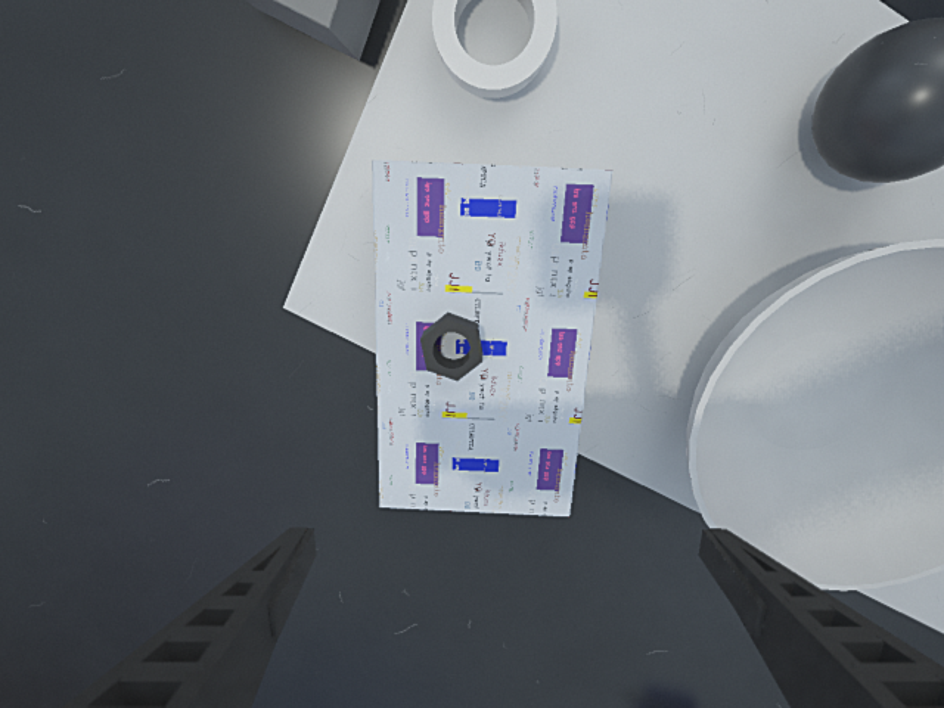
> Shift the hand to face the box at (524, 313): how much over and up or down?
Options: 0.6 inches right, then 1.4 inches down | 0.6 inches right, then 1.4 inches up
0.6 inches right, then 1.4 inches up
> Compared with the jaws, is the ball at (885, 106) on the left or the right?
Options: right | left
right
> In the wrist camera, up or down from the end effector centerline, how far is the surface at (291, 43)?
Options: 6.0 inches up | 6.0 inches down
6.0 inches up
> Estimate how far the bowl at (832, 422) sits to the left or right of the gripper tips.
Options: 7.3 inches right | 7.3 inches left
7.3 inches right
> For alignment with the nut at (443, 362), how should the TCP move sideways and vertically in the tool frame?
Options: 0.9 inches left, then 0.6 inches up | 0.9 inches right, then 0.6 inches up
0.9 inches left, then 0.6 inches up
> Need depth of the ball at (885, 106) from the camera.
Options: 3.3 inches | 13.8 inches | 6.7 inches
6.7 inches
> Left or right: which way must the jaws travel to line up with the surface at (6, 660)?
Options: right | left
left
